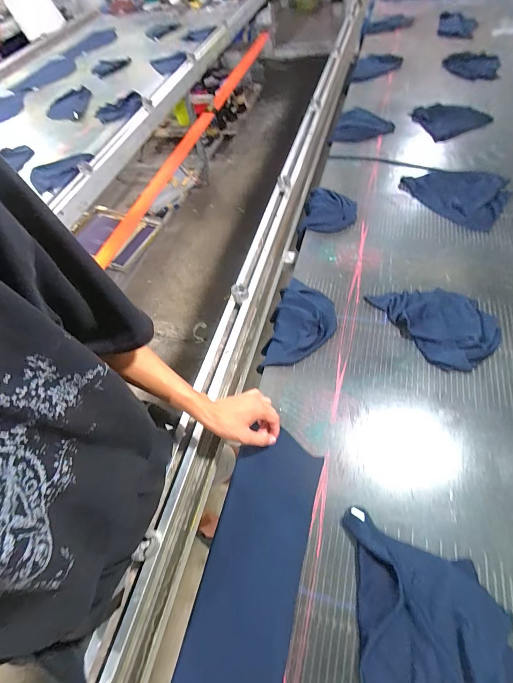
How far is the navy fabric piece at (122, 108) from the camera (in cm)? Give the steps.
Edge pixels: (98, 119), (141, 98)
Real size ≈ 21.6 cm
Size in the image = √((141 − 98)² + (119 − 98)²) = 48 px
Focal length ≈ 310 px
Depth = focal length × real size ÷ size in the image = 310 × 21.6 ÷ 48 = 139.5 cm
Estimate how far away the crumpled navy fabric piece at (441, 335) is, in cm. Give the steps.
Edge pixels: (388, 293), (468, 372)
Real size ≈ 24.5 cm
Size in the image = √((468 − 388)² + (372 − 293)²) = 112 px
Depth = focal length × real size ÷ size in the image = 310 × 24.5 ÷ 112 = 67.8 cm
